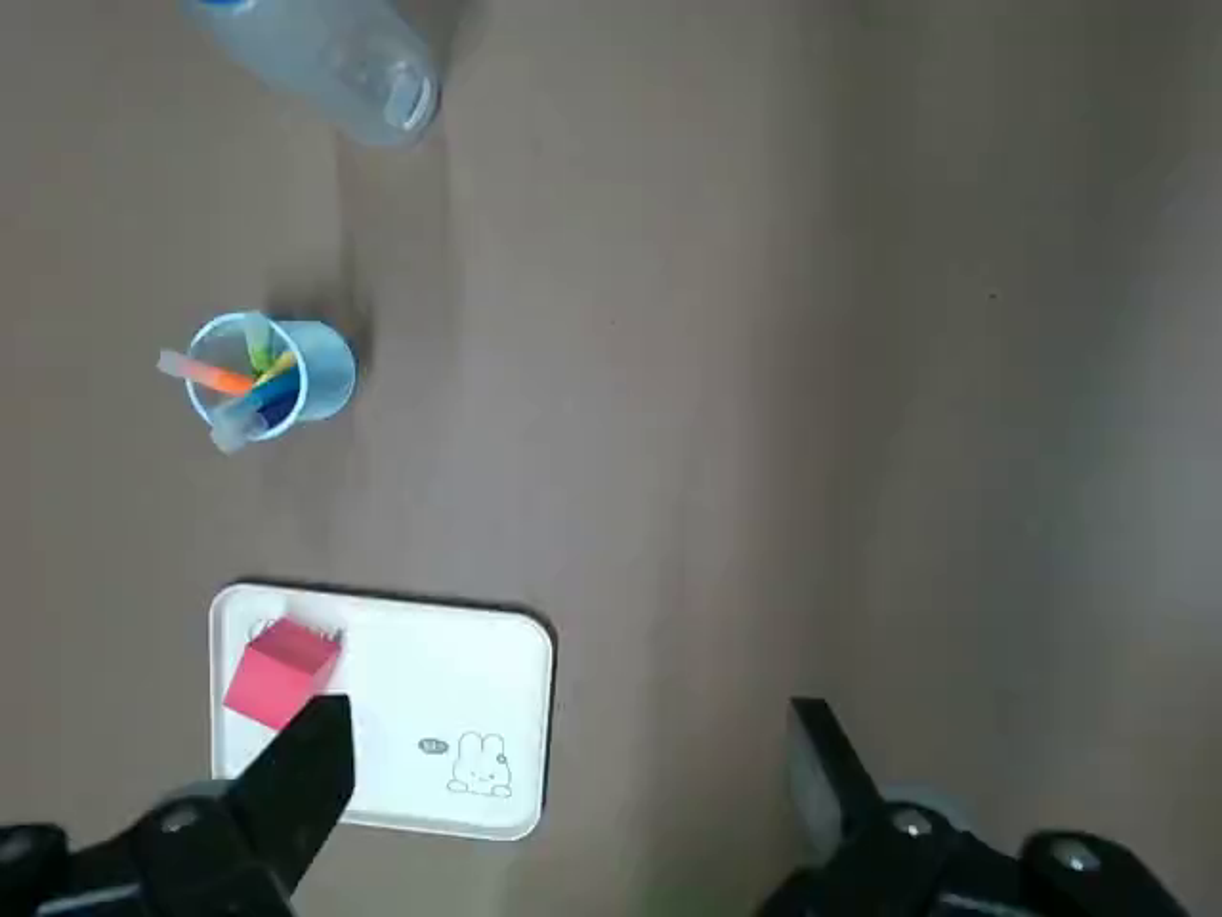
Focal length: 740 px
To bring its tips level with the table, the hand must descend 18.2 inches.
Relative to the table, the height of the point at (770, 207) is 0.0 inches.
